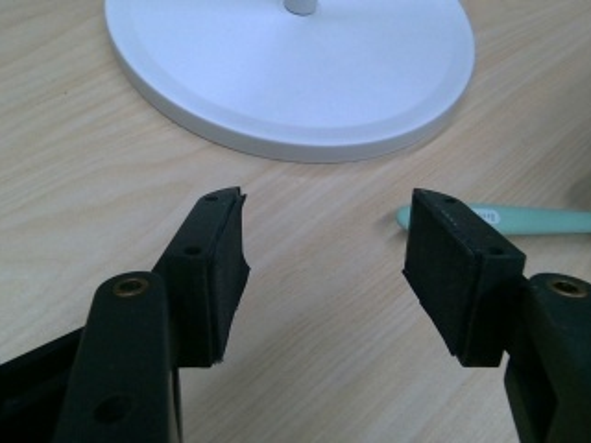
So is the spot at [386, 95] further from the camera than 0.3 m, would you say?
no

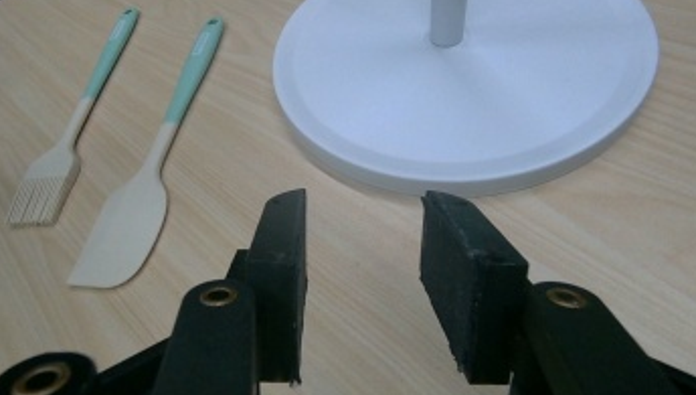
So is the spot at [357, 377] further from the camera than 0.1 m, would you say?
yes

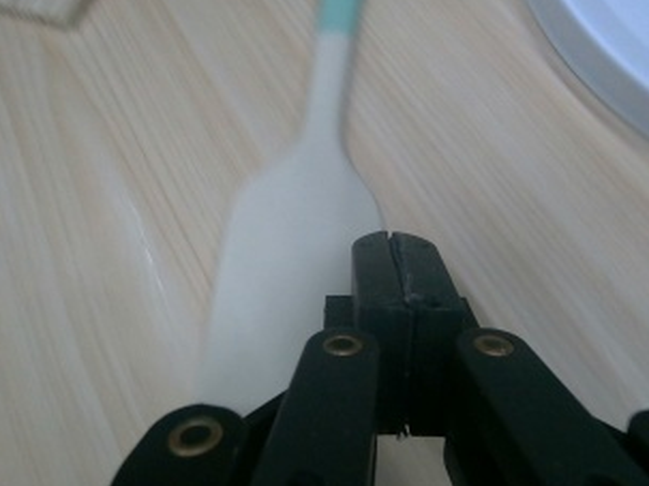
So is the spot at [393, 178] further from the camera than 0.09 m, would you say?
yes

